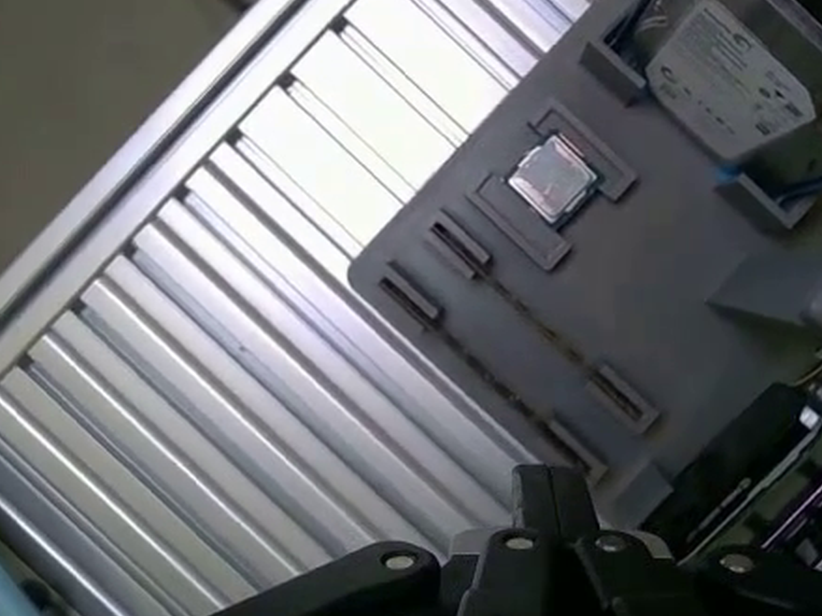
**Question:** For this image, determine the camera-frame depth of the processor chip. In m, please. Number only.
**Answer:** 0.358

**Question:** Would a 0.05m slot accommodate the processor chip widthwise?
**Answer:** yes

